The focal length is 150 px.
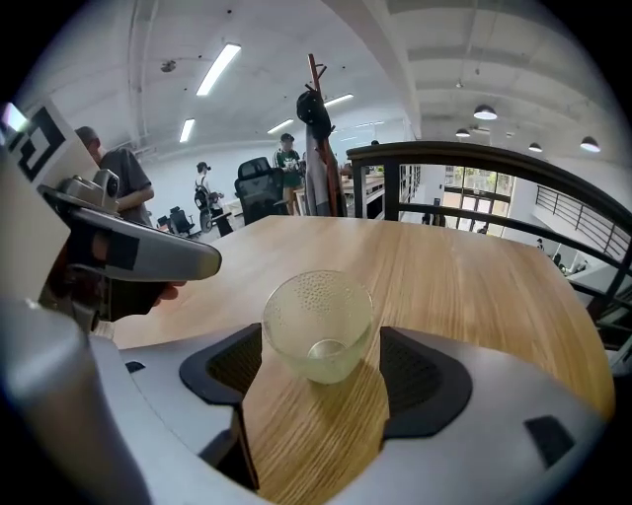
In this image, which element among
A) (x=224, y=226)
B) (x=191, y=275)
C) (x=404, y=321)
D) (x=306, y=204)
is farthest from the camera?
(x=224, y=226)

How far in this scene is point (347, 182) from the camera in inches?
68.83

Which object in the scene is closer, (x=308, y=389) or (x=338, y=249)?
(x=308, y=389)

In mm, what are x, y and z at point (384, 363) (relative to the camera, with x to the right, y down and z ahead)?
(38, 64, 70)

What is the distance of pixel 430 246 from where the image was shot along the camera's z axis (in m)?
0.30

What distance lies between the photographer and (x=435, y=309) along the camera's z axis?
16.4 cm

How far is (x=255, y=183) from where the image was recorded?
1.24 m

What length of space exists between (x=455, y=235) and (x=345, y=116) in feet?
17.51

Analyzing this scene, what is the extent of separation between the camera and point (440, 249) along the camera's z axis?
0.28 meters

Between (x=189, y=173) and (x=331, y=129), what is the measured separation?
4.91 metres

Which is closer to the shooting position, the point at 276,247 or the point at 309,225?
the point at 276,247

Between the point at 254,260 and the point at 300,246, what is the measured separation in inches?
5.06

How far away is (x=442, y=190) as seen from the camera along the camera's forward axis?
4310 millimetres

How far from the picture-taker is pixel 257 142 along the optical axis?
165.96 inches

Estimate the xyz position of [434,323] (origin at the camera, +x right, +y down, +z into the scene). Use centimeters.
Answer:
(14.7, 8.7, 14.8)

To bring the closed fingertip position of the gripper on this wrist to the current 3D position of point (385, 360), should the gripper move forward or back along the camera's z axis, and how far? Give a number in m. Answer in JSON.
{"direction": "back", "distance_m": 0.037}

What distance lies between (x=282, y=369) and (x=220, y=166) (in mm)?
5478

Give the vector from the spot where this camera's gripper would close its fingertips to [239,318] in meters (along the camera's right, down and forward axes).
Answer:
(-0.117, 0.049, 0.100)

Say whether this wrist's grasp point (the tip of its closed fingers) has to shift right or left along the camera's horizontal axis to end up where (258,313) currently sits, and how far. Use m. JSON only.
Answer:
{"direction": "left", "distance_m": 0.087}

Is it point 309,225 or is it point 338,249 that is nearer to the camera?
point 338,249

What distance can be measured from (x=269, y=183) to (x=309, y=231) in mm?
1020

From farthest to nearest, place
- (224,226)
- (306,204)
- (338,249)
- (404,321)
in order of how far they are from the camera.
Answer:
(224,226) > (306,204) > (338,249) > (404,321)

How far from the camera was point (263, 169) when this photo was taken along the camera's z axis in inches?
46.65

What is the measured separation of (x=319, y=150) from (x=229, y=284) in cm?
85.1

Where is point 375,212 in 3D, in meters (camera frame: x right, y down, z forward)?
(0.954, -0.687, 2.328)

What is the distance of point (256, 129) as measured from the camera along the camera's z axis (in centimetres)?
400.4

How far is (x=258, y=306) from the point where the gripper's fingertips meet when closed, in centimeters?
15.5
